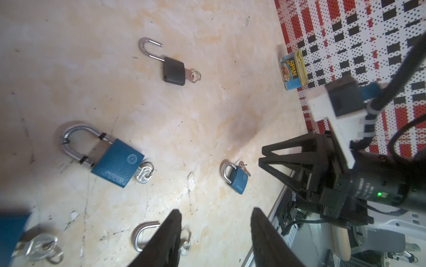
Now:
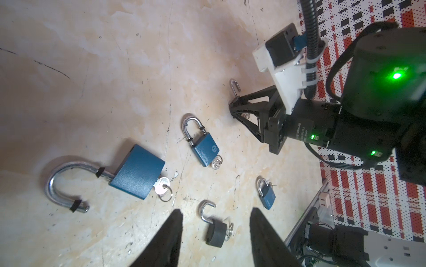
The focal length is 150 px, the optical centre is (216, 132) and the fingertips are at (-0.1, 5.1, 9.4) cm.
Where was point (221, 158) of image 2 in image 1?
[152, 164]
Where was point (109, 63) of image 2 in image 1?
out of view
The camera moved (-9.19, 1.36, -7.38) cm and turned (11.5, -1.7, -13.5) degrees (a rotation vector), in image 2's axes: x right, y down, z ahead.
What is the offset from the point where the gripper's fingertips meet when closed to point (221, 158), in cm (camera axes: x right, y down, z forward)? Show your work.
In image 1: (152, 164)
Lens distortion: small
Corrected for the turn = (152, 164) rotated by (-11.5, 1.7, 13.5) degrees = (144, 180)
Disparity in x = 144 - 221 = -77 px
Pixels from centre = 144 - 216 = -72 px
Depth = (focal length · move right - pixels from centre · move ahead) / disparity = (150 · (-9.19) - (-72) · (-7.38)) / (-77) = (-1378.5 - 531.36) / (-77) = -1909.86 / (-77) = 24.8 cm
Right of the camera ≈ 0.9 cm
Down from the camera ≈ 4.1 cm
Offset = (right, down, depth) - fingertips = (0.9, 4.1, 24.8) - (-0.1, 5.1, 9.4) = (1.0, -1.0, 15.4) cm
Between the fingers? no
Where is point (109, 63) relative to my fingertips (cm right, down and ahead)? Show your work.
In image 1: out of view, so can't triangulate
Depth by eye ≈ 16.4 cm
Right of the camera ≈ -11.7 cm
Down from the camera ≈ -7.0 cm
Offset = (right, down, depth) - fingertips = (-11.7, -7.0, 16.4) - (-0.1, 5.1, 9.4) = (-11.6, -12.1, 7.0) cm
Between the fingers? no
